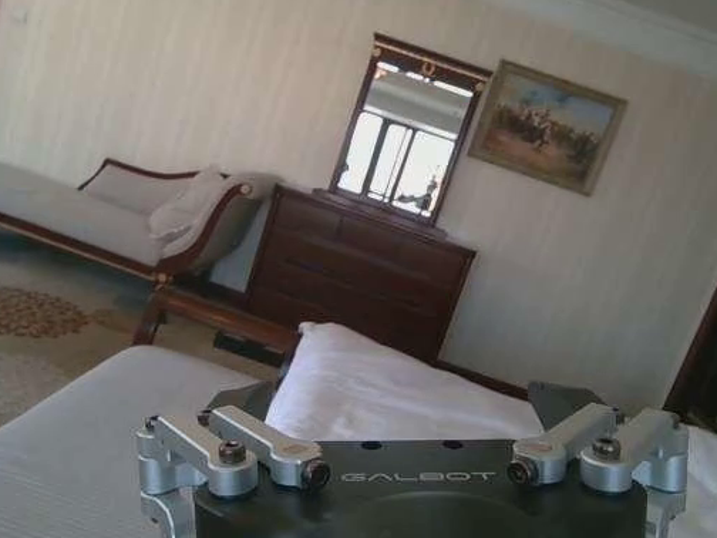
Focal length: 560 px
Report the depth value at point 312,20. About 3.4 metres from the camera.
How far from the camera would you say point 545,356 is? The depth is 3.6 metres.
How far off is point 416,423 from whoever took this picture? The camera is 1.2 metres from point 416,423.
